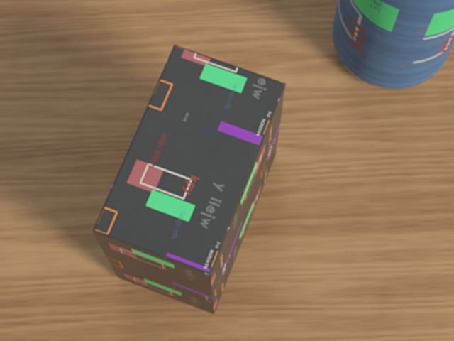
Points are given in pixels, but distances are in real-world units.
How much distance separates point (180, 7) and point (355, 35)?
0.290 ft

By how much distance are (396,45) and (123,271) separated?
0.140 meters

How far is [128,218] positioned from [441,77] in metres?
0.173

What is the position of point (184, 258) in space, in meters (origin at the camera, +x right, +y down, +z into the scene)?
(-0.014, 0.029, 0.317)

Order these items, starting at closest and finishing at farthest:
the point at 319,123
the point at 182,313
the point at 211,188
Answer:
the point at 211,188 < the point at 182,313 < the point at 319,123

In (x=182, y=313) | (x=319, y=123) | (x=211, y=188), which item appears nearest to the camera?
(x=211, y=188)

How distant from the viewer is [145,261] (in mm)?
336

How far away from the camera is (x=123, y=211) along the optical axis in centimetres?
32.2

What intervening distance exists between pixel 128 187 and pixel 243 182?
0.039 meters

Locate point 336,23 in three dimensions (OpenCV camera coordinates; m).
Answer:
(0.047, -0.063, 0.408)

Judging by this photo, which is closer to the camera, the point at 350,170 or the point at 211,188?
the point at 211,188

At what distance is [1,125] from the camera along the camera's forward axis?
1.364ft

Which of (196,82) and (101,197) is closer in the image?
(196,82)

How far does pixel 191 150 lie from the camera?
329mm

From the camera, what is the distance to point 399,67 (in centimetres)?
39.4

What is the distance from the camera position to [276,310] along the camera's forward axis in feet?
1.280

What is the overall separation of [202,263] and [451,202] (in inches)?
5.39

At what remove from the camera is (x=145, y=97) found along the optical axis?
0.420 m

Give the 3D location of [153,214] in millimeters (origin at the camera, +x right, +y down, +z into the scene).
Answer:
(-25, 15, 322)

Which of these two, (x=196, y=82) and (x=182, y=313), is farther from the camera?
(x=182, y=313)

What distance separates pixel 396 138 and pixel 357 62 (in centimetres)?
3.7

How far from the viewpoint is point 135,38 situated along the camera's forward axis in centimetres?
42.9

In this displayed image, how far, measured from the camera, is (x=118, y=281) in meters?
0.394
